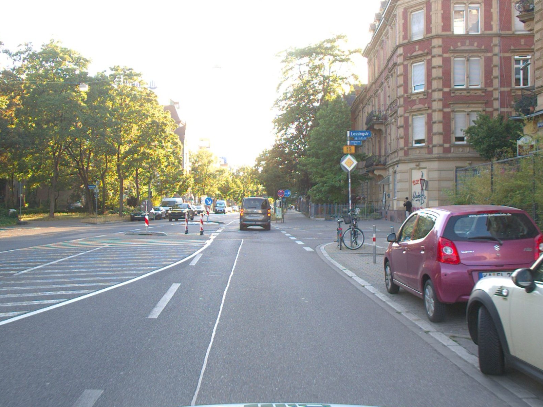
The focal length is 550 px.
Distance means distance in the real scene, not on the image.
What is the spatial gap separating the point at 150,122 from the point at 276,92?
15.3 meters

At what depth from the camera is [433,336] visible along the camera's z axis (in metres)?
6.59

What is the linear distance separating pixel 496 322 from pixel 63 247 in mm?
15603

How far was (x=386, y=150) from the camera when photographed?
45.7 m

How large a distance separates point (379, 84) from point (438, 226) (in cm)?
4186

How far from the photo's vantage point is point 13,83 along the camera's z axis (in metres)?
45.8

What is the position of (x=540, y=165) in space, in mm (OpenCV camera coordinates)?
(6774, -925, 13942)

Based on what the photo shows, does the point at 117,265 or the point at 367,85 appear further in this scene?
the point at 367,85

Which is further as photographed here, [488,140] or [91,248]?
[488,140]

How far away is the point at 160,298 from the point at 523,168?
11378mm

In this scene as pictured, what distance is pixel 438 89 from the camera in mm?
37227

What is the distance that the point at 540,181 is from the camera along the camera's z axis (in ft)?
45.9

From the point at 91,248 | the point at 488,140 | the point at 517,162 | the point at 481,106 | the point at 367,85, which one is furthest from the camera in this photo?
the point at 367,85

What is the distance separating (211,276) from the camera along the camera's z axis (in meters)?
11.3

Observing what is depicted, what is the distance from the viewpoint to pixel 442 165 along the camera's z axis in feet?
122

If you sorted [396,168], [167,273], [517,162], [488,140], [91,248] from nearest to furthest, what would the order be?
[167,273] → [517,162] → [91,248] → [488,140] → [396,168]

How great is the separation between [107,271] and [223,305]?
14.5 feet

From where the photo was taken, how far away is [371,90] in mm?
52052

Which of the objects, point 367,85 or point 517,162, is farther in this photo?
point 367,85

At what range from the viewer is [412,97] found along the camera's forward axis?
38.6 m

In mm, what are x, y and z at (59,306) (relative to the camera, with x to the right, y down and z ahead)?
(-3053, 1415, 7847)

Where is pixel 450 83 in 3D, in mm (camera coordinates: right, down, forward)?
(12074, -7728, 37229)

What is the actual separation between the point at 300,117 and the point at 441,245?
50.8 meters
